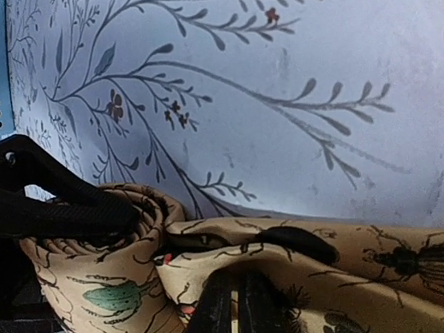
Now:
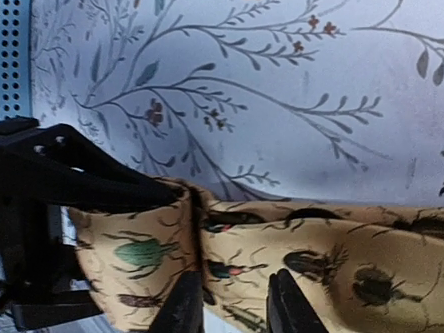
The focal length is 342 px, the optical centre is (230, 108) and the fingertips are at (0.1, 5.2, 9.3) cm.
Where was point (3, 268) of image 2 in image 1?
out of view
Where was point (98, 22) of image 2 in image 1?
[59, 6]
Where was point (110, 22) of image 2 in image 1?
[69, 4]
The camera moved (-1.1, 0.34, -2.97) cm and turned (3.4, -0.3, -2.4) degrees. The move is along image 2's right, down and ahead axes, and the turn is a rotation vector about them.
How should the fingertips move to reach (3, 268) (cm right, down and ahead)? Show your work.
Same point in image 1: out of view, so can't triangulate
Depth ≈ 12.5 cm
Right of the camera ≈ -10.8 cm
Down from the camera ≈ 7.6 cm
Offset = (right, down, depth) - fingertips = (-10.8, 7.6, 12.5) - (0.1, 5.2, 9.3) = (-10.9, 2.4, 3.2) cm
Between the fingers? no
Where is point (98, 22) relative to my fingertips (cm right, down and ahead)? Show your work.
Same point in image 1: (59, 6)
Lens distortion: too large to triangulate
Depth ≈ 22.8 cm
Right of the camera ≈ -9.5 cm
Down from the camera ≈ -6.2 cm
Offset = (right, down, depth) - fingertips = (-9.5, -6.2, 22.8) - (0.1, 5.2, 9.3) = (-9.6, -11.4, 13.5) cm
Between the fingers? no
